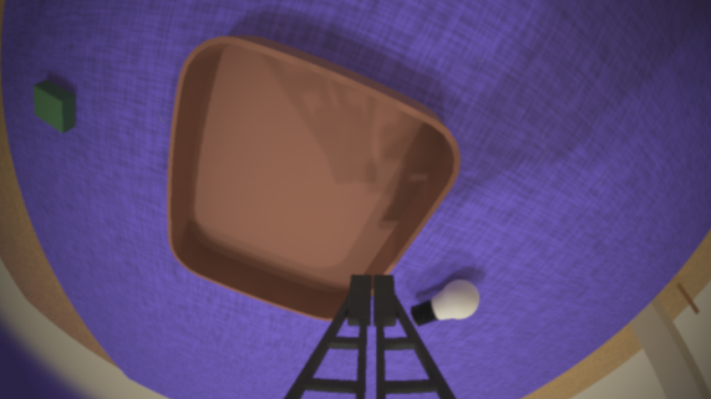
**Question:** Work out how far the tray at (x=296, y=173) is from the camera's viewpoint. Roughly is fine.
**Answer:** Close to 6 inches.

**Question:** Distance of the tray at (x=296, y=173) relative to the surface at (x=405, y=106)? Roughly is fine.
**Answer:** Around 3 inches, point to point.

**Question:** Tell me how far into the scene the surface at (x=664, y=291) sits, measured from the camera. Roughly is fine.
**Answer:** It's roughly 49 inches from the lens.

**Question:** How far is the block at (x=69, y=108) from where the picture was taken? Roughly is fine.
**Answer:** The camera is 5 inches from the block at (x=69, y=108).

**Question:** Please report the distance between the lens and the bulb at (x=447, y=303). Roughly is fine.
**Answer:** Its depth is about 7 inches.

**Question:** is the surface at (x=441, y=230) further away than 3 inches from cam
Return a boolean.
**Answer:** true

**Question:** Please give distance of the bulb at (x=447, y=303) from the surface at (x=646, y=64). Roughly is fine.
**Answer:** The distance is about 8 inches.

**Question:** does the camera sit more than 2.5 inches from the surface at (x=573, y=132)
Return a boolean.
**Answer:** true

